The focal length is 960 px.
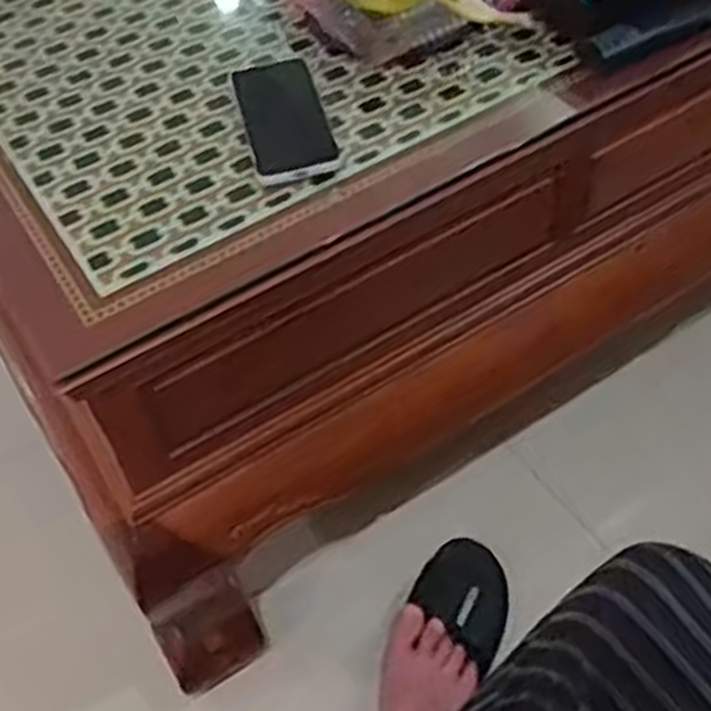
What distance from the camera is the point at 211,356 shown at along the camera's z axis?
0.80 meters

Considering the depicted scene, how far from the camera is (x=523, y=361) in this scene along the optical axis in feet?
3.65

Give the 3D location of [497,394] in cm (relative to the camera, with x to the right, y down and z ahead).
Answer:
(16.5, 4.6, 111.2)

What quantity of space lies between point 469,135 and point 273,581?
22.51 inches

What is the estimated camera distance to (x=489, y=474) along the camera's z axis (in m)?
1.18

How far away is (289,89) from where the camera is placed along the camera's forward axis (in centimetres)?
83.7

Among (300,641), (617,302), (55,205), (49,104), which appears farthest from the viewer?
(617,302)

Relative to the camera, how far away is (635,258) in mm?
1109

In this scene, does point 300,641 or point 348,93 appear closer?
point 348,93

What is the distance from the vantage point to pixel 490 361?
3.509ft

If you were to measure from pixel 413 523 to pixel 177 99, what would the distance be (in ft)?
1.79

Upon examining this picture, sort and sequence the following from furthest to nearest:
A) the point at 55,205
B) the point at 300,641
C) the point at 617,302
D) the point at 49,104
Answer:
the point at 617,302 → the point at 300,641 → the point at 49,104 → the point at 55,205

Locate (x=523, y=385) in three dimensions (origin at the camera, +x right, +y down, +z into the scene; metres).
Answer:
(0.200, 0.036, 1.133)

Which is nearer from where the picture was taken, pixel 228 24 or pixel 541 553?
pixel 228 24

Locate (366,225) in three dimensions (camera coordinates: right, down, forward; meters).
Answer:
(0.010, -0.112, 0.821)

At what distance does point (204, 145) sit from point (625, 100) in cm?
37.7

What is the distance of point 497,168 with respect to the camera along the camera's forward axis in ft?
2.78

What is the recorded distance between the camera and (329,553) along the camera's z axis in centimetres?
110.8

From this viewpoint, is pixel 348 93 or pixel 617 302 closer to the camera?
pixel 348 93

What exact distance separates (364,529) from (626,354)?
1.288ft

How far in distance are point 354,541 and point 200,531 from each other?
11.69 inches

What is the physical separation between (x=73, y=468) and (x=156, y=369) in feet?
0.70

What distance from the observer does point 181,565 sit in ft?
2.82
